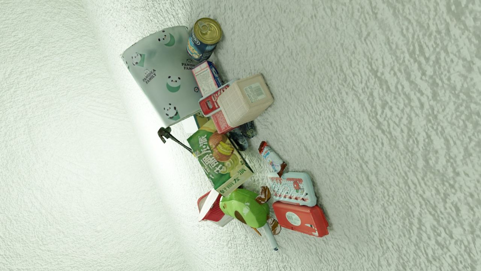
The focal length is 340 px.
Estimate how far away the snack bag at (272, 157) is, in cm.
88.5
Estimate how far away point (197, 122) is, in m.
1.25
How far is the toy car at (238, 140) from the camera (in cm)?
101.4
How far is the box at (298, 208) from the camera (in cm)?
85.9
